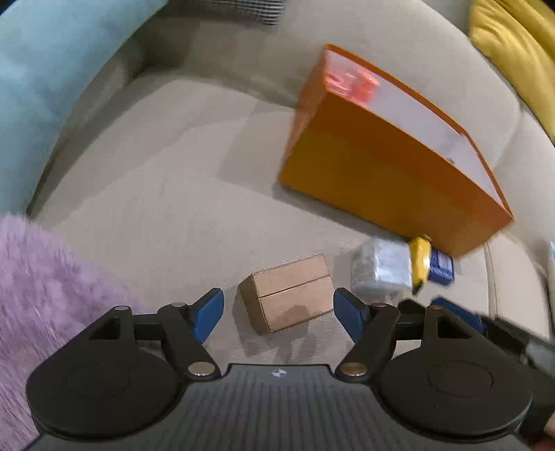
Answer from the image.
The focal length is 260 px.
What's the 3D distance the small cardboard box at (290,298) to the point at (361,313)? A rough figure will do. 91 mm
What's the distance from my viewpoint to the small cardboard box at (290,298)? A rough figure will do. 185 mm
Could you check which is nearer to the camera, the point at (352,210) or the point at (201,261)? the point at (201,261)
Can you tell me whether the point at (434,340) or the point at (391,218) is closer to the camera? the point at (434,340)
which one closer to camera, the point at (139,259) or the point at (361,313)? the point at (361,313)
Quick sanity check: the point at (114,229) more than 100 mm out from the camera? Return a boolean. true
